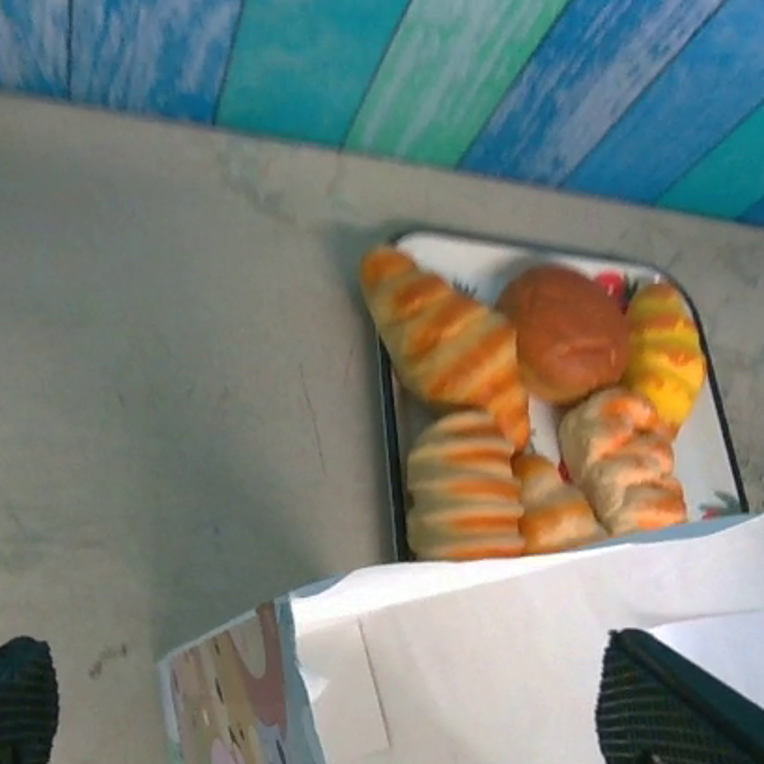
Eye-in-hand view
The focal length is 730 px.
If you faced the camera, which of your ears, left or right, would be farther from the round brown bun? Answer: right
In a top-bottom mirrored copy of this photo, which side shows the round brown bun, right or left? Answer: right
